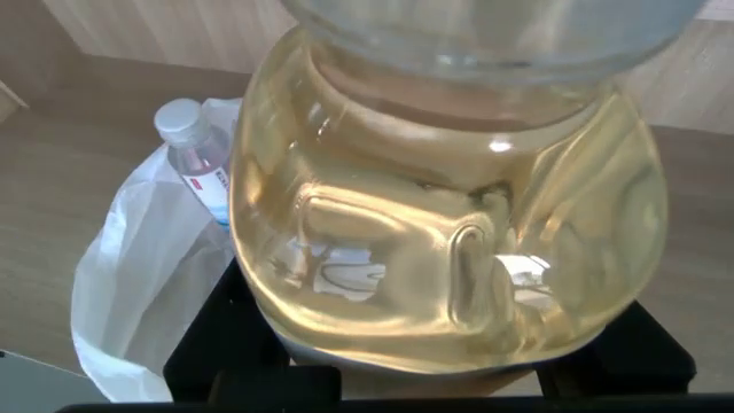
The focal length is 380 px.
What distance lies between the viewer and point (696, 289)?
0.401 meters

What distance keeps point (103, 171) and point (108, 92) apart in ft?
0.649

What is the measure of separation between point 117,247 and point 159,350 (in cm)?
11.8

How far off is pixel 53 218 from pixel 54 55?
0.340 m

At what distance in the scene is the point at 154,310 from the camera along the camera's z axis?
1.312 ft

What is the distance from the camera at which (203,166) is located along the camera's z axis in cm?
32.9

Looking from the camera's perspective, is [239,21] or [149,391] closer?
[149,391]

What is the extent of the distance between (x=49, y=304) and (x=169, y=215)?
0.172m

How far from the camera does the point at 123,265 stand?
0.396m

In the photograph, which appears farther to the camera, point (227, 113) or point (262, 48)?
point (262, 48)

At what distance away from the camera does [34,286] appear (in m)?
0.440

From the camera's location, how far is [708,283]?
404 mm

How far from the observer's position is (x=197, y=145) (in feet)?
1.040

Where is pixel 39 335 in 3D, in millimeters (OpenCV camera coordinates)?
(-356, 146, 405)

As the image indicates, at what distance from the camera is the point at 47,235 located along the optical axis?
0.479m

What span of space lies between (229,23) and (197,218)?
284 millimetres

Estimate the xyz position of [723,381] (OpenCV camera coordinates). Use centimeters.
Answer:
(33.9, 17.0, 35.1)

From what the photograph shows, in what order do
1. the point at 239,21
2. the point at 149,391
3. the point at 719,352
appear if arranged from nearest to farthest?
1. the point at 149,391
2. the point at 719,352
3. the point at 239,21

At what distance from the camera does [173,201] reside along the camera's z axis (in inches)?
16.65

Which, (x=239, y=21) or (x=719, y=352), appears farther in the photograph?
(x=239, y=21)

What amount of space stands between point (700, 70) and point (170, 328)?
65.3 cm

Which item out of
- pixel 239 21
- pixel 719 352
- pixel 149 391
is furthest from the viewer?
pixel 239 21

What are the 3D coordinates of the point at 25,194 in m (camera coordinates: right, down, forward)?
(-0.477, -0.012, 0.522)
